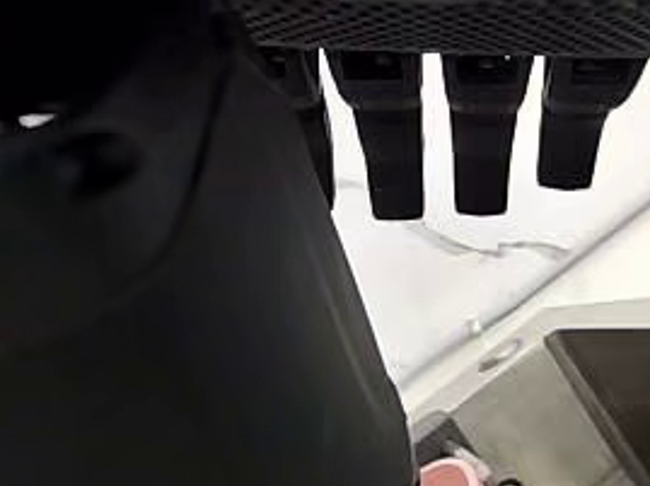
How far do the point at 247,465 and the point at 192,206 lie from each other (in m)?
0.02

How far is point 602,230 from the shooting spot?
1.876 feet

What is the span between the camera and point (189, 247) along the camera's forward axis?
2.17 inches

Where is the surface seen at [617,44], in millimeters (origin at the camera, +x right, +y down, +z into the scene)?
(33, -23, 78)

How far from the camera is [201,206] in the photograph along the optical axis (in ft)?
0.18

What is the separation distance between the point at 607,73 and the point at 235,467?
0.09 m

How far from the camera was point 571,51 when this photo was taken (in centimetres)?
8.1

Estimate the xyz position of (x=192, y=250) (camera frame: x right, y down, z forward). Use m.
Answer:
(-0.009, 0.000, 0.055)

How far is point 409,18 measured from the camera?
0.07 metres

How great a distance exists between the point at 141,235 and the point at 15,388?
0.01m

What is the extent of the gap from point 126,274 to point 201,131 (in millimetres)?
11

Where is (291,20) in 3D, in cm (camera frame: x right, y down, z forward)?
(-0.3, -2.2, 7.4)

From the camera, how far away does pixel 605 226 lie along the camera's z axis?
1.877ft

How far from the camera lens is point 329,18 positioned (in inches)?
2.89

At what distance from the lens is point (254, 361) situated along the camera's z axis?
6.1 cm

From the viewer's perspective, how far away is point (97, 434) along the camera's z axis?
57mm
